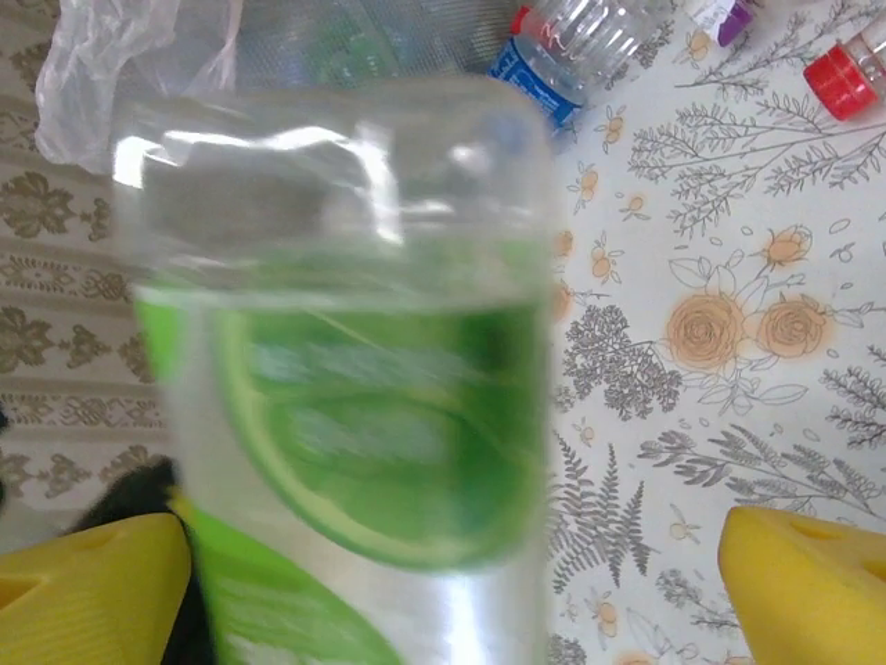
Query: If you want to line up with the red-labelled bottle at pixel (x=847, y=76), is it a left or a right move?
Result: Right.
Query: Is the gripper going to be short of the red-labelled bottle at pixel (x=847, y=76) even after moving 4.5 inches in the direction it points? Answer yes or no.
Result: Yes.
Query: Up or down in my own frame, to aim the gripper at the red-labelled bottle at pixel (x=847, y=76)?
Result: Up.
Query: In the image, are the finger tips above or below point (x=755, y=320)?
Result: Below.
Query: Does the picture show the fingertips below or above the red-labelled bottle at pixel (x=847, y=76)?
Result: Below.
